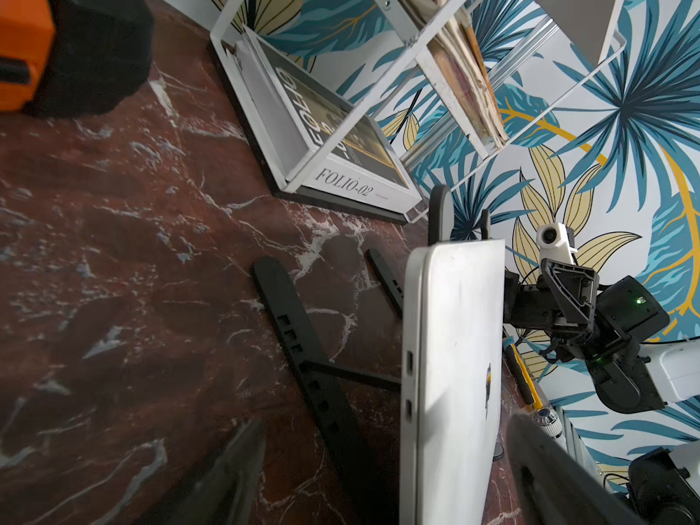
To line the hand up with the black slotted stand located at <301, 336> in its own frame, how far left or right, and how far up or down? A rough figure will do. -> left: 6 centimetres and down: 5 centimetres
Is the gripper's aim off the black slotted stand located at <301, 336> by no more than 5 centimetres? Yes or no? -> no
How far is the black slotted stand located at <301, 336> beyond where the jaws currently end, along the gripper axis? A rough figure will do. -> approx. 10 centimetres
